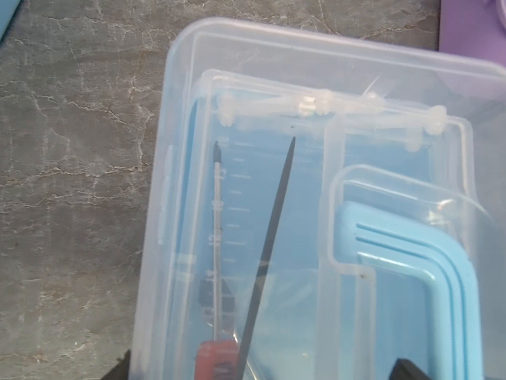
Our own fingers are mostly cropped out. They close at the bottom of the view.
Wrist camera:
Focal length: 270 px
What's the vertical misalignment between the gripper heading and the lid at (424, 254), seen in the wrist cam? Measure in mm. 38 millimetres up
Report the distance the lid at (424, 254) lies ahead of the fingertips along the gripper's heading. Measure in mm. About 16 millimetres
gripper to the lid at (424, 254): go left or go right? Right
